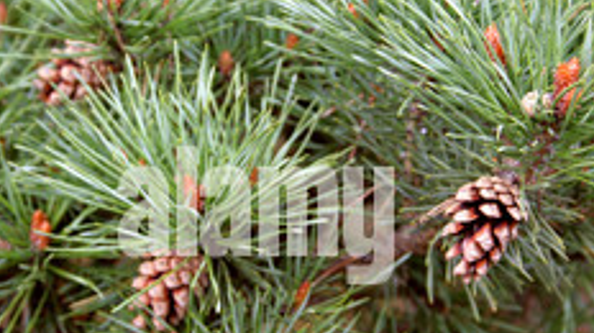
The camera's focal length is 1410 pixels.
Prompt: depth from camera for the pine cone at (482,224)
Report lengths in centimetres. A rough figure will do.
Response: 61 centimetres

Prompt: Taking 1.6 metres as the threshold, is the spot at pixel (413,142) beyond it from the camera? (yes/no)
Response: no

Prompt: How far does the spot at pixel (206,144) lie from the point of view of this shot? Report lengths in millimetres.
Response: 626 millimetres

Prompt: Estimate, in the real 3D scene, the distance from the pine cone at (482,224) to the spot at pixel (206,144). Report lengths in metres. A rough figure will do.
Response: 0.13 metres

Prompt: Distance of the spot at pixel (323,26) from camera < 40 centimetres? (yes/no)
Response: no

